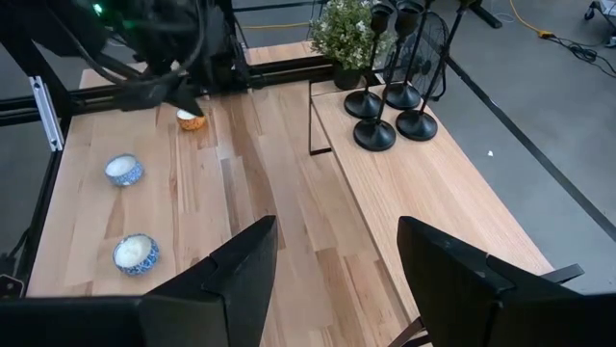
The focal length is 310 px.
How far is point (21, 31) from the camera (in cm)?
56.3
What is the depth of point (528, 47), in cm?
263.6
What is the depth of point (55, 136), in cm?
65.3
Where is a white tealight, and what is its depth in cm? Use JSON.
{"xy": [131, 252], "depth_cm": 48.7}
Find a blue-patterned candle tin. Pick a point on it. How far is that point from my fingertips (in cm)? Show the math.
Where the fingertips would meet: pixel (344, 227), depth ≈ 10.9 cm
Blue-patterned candle tin: pixel (125, 168), depth ≈ 59.0 cm
Forward = object depth - fingertip depth = 59.0 - 10.9 = 48.1 cm
Right of the fingertips ≈ -37.0 cm
Down from the fingertips ≈ -2.9 cm
Straight-line distance = √(forward² + right² + down²) = √(48.1² + (-37.0)² + (-2.9)²) = 60.8 cm
